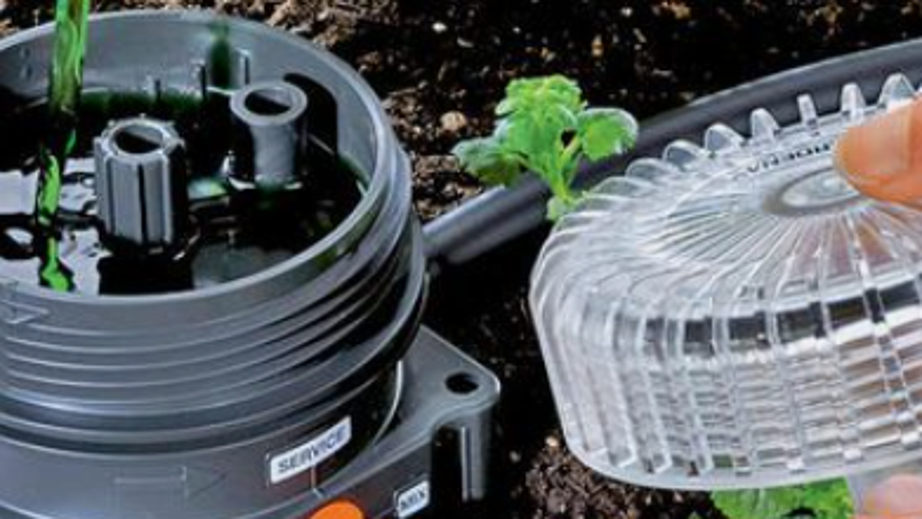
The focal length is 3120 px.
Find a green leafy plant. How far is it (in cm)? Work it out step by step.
Pixel: (548, 140)
Edges: (458, 156), (633, 121)
Span in the image = √((633 − 458)² + (156 − 121)²) = 178 px
True span ≈ 4.0 cm
Depth = focal length × true span / span in the image = 3120 × 4.0 / 178 = 70.1 cm
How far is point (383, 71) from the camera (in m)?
0.824
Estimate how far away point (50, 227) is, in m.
0.641
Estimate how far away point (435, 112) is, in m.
0.811
